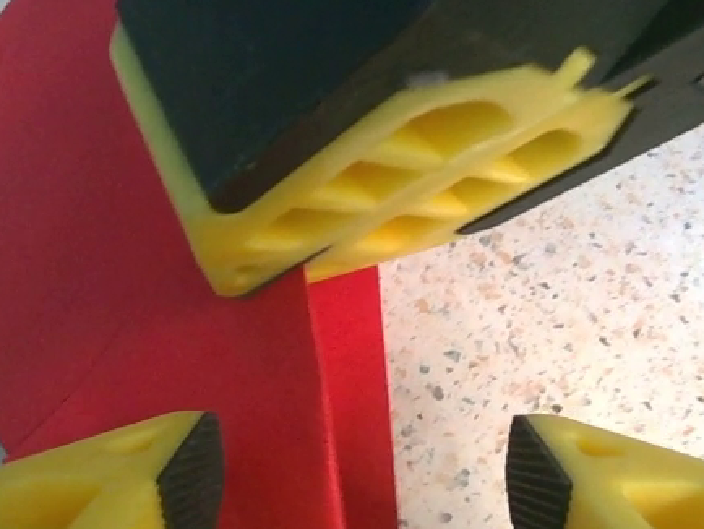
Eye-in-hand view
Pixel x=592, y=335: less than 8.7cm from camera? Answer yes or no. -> no
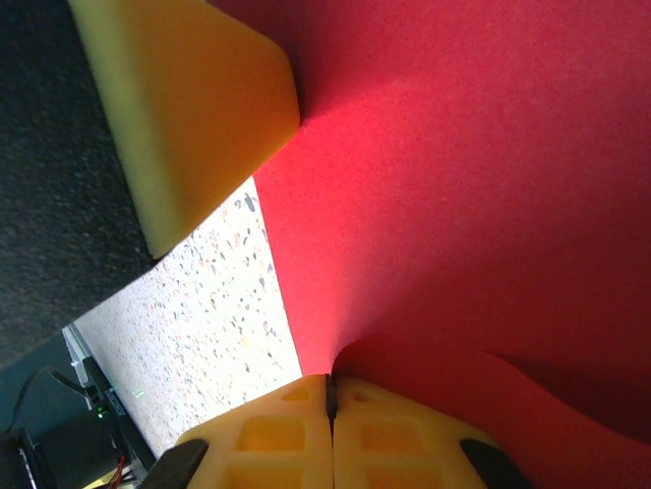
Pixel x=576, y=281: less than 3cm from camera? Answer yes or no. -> no
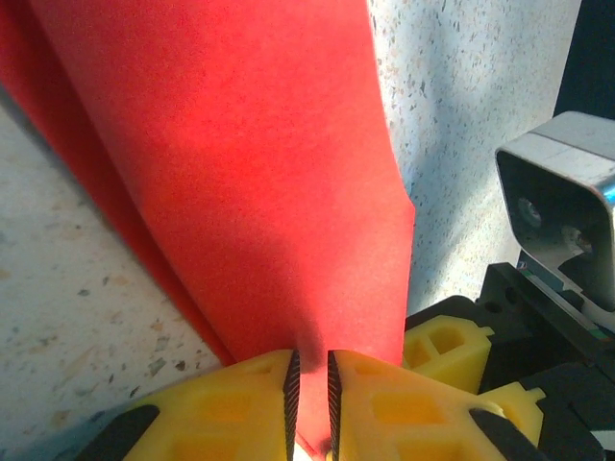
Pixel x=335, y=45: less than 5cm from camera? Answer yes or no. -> no
